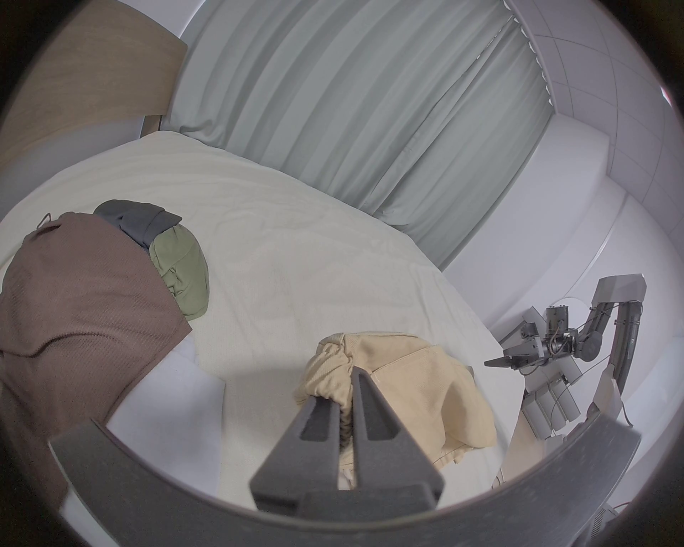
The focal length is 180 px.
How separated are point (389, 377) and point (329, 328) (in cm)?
20.5

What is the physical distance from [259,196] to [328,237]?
0.270 meters

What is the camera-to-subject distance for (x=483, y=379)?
44.1 centimetres

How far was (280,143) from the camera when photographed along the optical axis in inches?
34.74

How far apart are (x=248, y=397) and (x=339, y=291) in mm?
274

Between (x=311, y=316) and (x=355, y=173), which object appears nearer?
(x=311, y=316)

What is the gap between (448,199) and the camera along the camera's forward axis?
143.6cm

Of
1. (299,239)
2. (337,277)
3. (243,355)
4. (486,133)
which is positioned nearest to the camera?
(243,355)

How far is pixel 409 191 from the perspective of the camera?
130.8 centimetres

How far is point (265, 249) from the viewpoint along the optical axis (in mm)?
368

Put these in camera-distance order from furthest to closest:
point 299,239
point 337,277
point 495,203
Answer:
point 495,203 → point 299,239 → point 337,277

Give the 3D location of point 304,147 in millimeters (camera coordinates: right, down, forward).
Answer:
(-218, -745, 943)

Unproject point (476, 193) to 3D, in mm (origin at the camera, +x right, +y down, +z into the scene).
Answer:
(1305, -780, 1453)

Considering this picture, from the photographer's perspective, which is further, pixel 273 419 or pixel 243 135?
pixel 243 135

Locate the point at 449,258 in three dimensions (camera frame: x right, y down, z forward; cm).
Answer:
(124.6, -18.8, 196.4)

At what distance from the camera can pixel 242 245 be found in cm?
33.8

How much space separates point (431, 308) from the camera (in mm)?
615

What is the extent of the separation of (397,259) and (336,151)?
76.7 cm

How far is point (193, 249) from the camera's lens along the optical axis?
22.4 centimetres

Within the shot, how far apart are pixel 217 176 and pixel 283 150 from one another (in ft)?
1.935

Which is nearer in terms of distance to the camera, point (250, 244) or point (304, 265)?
point (250, 244)

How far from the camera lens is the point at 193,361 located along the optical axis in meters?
0.152

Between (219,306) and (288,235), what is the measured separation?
275 mm
